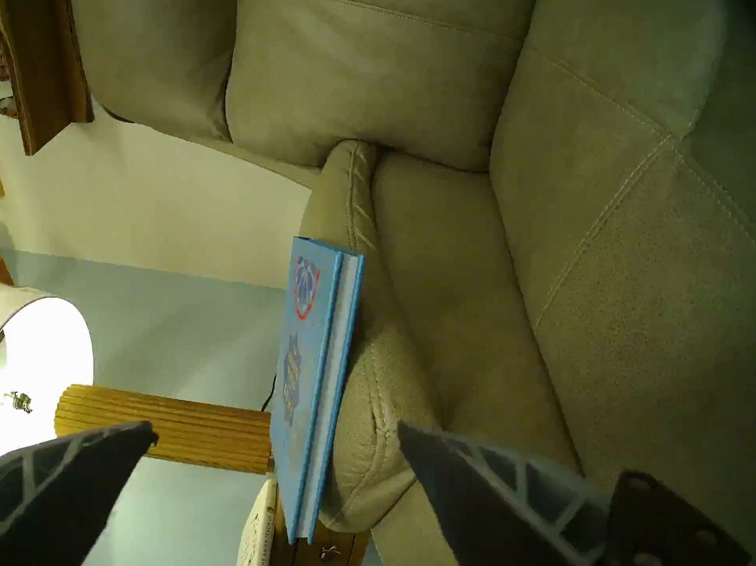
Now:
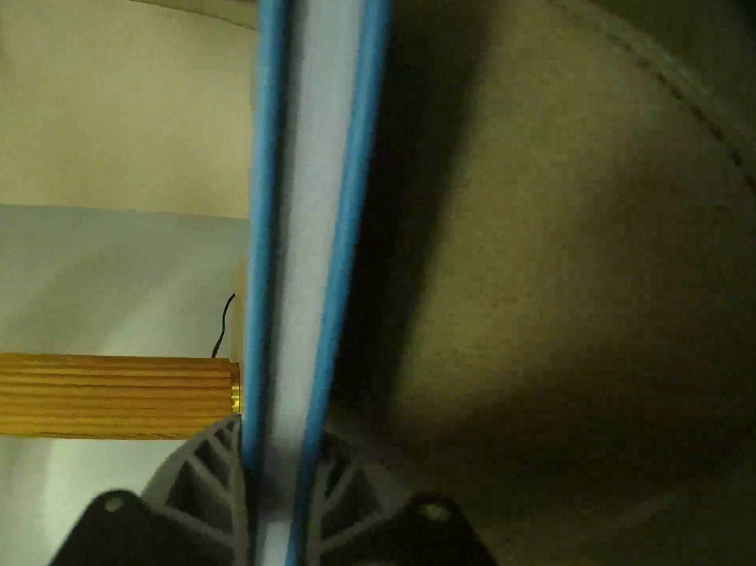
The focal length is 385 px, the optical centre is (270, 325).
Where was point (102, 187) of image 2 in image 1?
[190, 258]
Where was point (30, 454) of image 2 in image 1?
hidden
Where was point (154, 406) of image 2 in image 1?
[215, 441]
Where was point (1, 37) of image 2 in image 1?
[120, 136]
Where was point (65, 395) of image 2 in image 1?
[155, 425]
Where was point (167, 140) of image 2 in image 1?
[246, 227]
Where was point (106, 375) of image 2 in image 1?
[185, 414]
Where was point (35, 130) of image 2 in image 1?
[142, 211]
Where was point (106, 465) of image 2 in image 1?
[168, 487]
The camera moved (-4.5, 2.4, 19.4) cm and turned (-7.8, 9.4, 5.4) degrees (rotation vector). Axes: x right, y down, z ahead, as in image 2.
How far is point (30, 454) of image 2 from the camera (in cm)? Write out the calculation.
Same point in image 1: hidden, so can't triangulate
Depth: about 79.0 cm
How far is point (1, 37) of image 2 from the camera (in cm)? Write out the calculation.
Same point in image 1: (120, 136)
Lens distortion: too large to triangulate
Depth: about 77.9 cm
